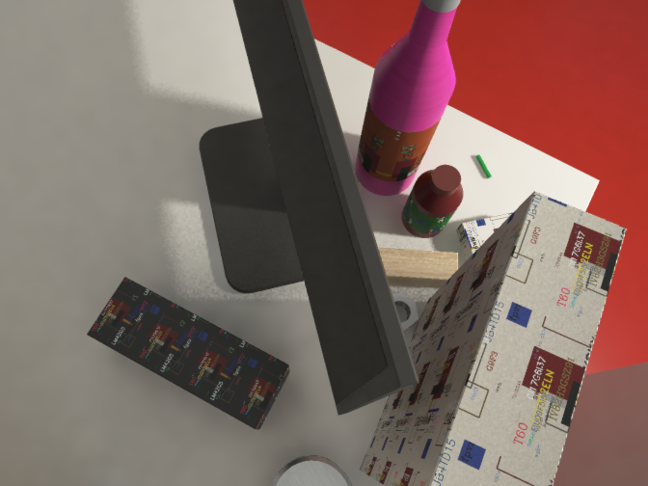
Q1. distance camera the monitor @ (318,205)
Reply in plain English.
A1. It's 30.1 cm away.

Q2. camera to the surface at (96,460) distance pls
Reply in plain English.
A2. About 55.9 cm.

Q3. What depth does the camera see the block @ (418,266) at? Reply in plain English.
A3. The camera is 60.4 cm from the block @ (418,266).

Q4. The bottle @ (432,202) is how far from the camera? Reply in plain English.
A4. I'd estimate 57.7 cm.

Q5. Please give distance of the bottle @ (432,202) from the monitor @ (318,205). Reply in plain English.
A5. Around 30.1 cm, point to point.

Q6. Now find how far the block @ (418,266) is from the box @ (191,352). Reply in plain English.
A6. Estimated: 25.9 cm.

